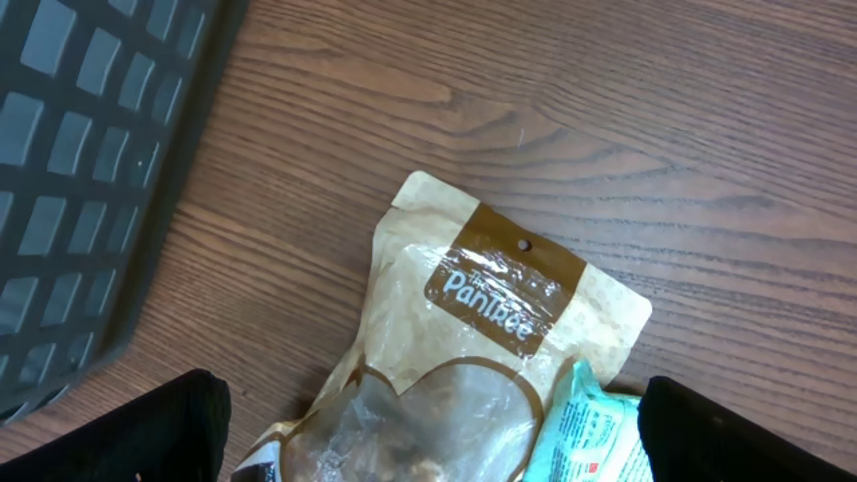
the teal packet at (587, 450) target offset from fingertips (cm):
right by 8, down by 11 and forward by 8
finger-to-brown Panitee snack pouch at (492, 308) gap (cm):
14
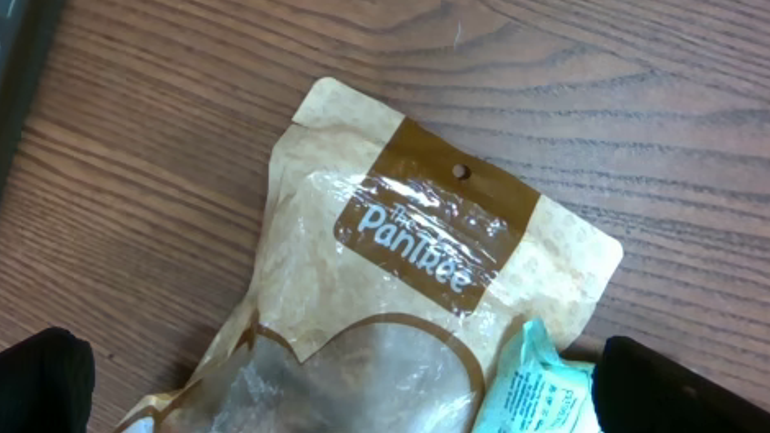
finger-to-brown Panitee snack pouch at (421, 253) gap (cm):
13
